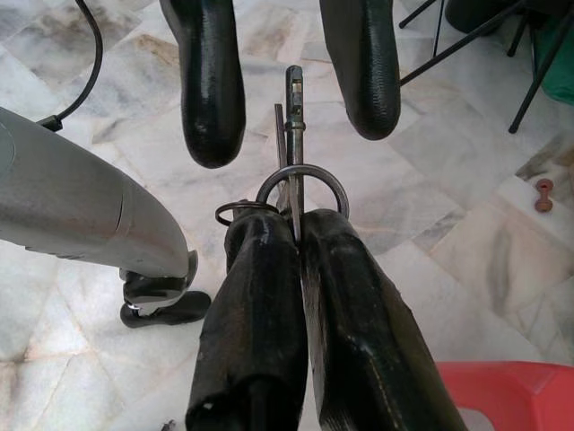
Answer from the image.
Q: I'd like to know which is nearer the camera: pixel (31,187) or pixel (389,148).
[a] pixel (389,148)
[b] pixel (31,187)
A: b
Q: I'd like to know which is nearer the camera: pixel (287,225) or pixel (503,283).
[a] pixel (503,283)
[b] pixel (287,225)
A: b
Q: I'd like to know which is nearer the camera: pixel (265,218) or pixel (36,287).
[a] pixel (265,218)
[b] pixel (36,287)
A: a
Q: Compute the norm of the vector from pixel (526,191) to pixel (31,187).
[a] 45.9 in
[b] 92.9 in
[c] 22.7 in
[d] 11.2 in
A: a
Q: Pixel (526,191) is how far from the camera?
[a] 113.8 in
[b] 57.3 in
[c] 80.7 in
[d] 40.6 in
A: d
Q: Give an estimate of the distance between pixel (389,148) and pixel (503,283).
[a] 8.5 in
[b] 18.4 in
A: b
